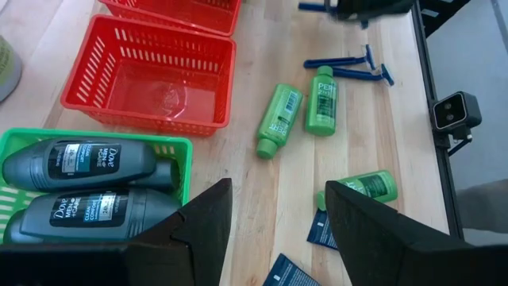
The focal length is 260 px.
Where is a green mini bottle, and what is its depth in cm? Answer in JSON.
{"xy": [278, 121], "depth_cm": 30.2}
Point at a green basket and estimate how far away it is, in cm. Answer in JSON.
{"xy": [171, 147], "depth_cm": 24.1}
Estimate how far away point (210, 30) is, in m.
0.291
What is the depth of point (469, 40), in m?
1.968
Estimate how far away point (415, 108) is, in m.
0.390
